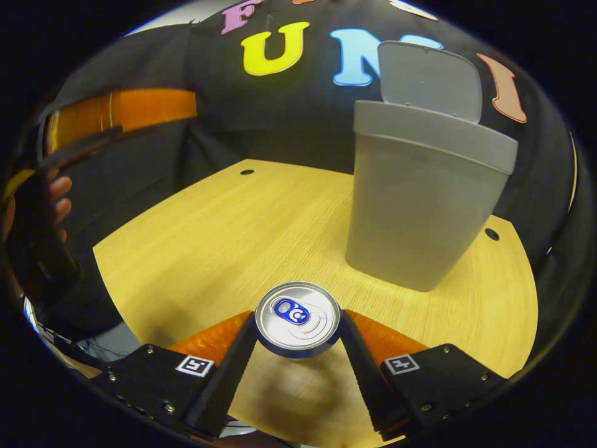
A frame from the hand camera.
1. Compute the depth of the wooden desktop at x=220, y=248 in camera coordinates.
about 36.7 centimetres
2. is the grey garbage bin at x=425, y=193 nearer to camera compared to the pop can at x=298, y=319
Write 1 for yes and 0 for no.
0
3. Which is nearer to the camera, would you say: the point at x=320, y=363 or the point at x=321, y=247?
the point at x=320, y=363
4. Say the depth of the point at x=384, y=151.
about 18.5 centimetres
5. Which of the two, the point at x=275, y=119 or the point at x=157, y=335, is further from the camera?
the point at x=275, y=119
